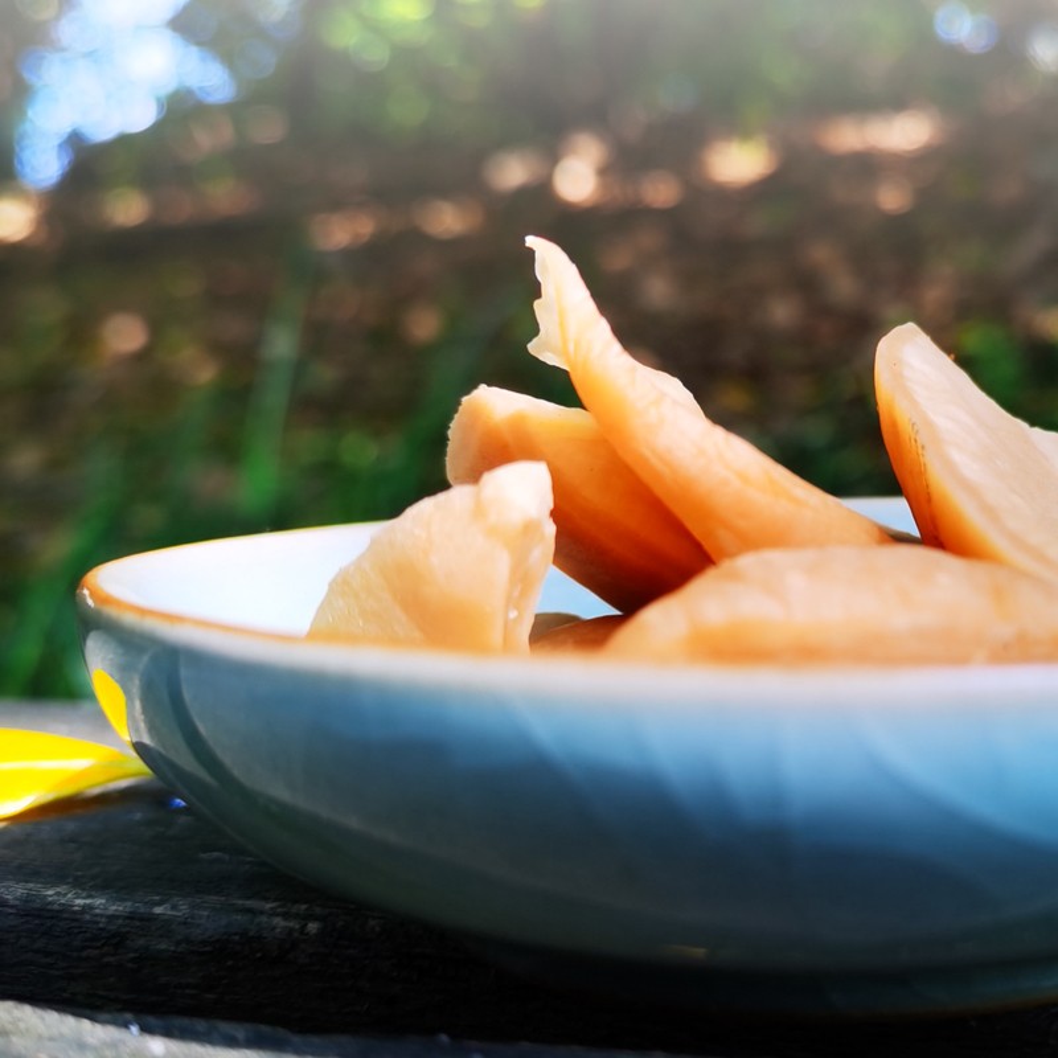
Operator: How much does the pale orange food slice seen at <681, 434> measure along its longest side in inches?
Robot: 2.0in
Operator: Estimate how far from the lens the pale orange food slice seen at <681, 434> is. (in inches)
Robot: 8.9in
